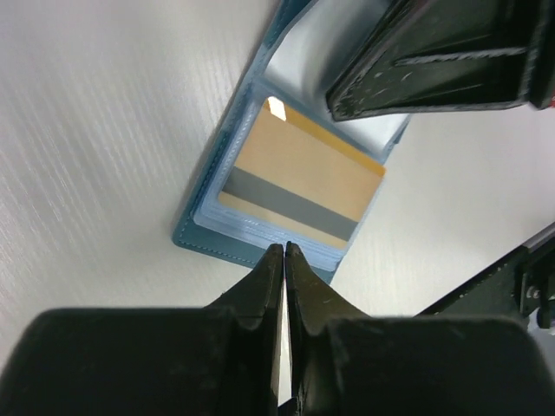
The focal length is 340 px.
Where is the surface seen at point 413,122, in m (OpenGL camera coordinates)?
(0.084, 0.055, -0.215)

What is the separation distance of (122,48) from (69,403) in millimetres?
136

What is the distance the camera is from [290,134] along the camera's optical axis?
167 millimetres

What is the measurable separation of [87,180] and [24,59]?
0.153 feet

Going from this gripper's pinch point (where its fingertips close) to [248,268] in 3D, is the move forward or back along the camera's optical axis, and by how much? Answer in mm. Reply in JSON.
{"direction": "forward", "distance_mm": 36}

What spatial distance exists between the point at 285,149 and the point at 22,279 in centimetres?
12.6

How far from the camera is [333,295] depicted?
89 millimetres

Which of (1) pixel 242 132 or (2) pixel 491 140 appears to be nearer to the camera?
(1) pixel 242 132

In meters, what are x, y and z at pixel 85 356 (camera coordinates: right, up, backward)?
(-0.019, -0.014, -0.032)

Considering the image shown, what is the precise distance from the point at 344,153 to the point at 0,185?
0.153 metres

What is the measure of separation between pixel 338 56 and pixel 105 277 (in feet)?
0.506

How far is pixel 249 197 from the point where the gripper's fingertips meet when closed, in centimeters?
3.4

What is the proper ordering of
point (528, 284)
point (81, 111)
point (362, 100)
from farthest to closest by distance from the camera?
point (528, 284) → point (362, 100) → point (81, 111)

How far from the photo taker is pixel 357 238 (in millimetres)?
220

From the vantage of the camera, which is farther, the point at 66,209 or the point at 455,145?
the point at 455,145

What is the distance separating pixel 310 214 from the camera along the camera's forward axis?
0.185 m

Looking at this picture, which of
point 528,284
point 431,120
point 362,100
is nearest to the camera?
point 362,100

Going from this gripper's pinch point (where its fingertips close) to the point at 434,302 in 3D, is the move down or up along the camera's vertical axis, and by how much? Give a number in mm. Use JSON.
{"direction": "down", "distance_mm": 60}

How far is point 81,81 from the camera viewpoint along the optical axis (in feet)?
0.418

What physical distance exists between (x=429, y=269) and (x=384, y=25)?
0.194 metres

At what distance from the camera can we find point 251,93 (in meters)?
0.155

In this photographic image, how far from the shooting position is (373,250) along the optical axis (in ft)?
0.756

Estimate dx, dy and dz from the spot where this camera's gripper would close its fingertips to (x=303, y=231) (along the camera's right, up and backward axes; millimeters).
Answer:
(11, 6, -37)

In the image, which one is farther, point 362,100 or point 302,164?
point 302,164

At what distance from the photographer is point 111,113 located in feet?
0.443

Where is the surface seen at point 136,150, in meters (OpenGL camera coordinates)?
(-0.062, 0.025, -0.143)

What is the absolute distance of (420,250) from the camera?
256mm
